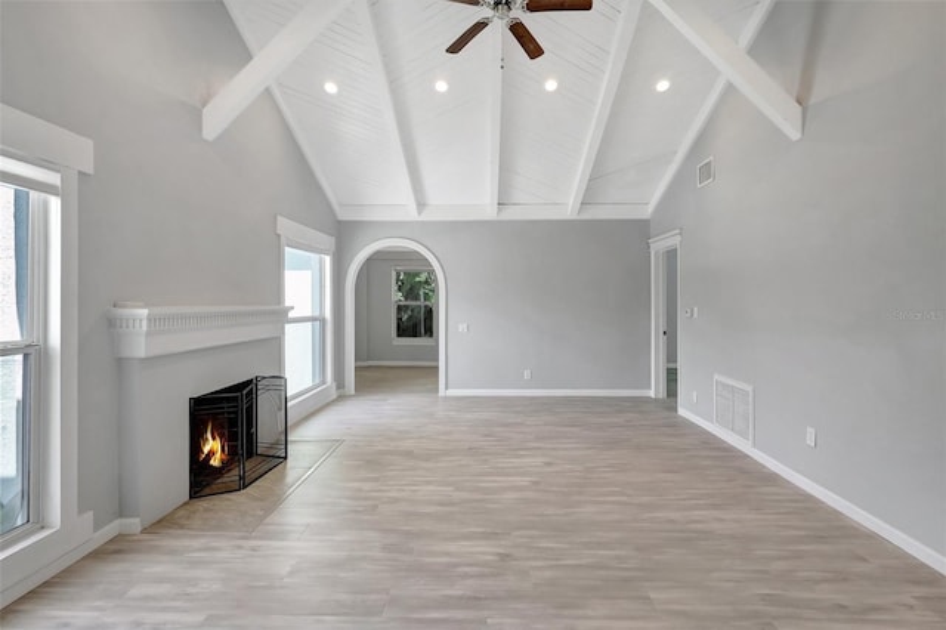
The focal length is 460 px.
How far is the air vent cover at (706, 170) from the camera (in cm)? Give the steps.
Edges: (711, 156), (699, 187)
True span ≈ 34.2 cm
Apparent span = √((711 − 699)² + (187 − 156)²) = 33 px
Distance = focal length × true span / apparent span = 460 × 34.2 / 33 = 476.7 cm
